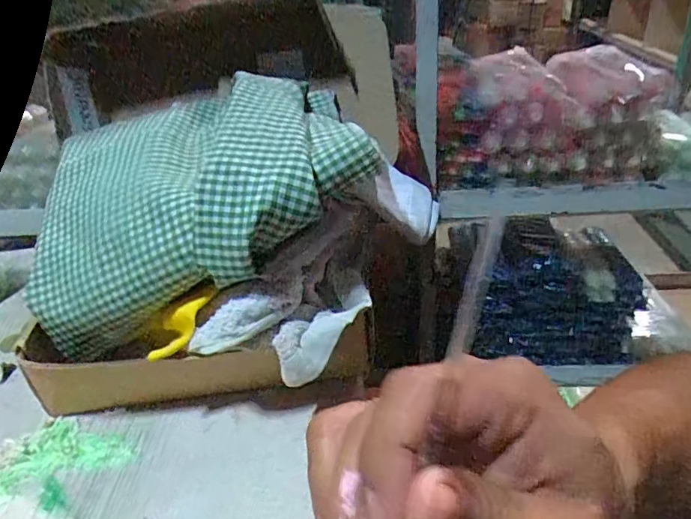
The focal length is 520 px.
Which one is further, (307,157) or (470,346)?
(470,346)

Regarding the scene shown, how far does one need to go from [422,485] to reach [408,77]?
0.555 metres

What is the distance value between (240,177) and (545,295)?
0.562 metres

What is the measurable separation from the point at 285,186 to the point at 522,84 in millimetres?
452

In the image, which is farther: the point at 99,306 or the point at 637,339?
the point at 637,339

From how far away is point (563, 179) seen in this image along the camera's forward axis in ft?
2.195

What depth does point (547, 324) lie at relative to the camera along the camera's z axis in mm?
785

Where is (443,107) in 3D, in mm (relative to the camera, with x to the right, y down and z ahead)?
(120, -186, 643)

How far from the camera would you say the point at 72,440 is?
0.399m

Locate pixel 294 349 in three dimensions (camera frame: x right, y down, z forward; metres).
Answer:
(-0.035, 0.061, 0.355)

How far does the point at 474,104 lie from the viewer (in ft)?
2.053

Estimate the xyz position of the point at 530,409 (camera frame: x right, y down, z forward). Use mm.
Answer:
(60, 49, 171)

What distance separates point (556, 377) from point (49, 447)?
0.710 metres

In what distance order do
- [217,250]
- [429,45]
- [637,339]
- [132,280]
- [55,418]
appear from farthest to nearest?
[637,339] → [429,45] → [55,418] → [132,280] → [217,250]

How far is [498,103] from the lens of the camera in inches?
24.41

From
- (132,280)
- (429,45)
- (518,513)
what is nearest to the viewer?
(518,513)

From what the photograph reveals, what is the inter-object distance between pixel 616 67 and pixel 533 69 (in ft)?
0.332

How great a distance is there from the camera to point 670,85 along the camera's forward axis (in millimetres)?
635

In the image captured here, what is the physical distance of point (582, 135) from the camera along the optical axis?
0.646 m

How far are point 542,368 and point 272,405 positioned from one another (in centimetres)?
54.4

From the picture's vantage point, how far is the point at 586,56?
662 mm

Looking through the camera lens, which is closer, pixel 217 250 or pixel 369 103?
pixel 217 250

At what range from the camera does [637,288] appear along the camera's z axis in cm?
75.4
